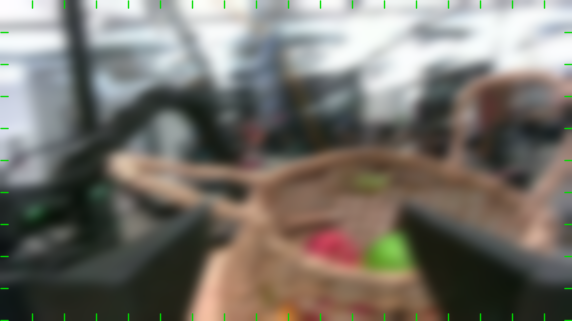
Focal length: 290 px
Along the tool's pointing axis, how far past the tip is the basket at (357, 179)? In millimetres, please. 303 millimetres.
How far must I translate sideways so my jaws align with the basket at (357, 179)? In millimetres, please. Right by 99 millimetres.
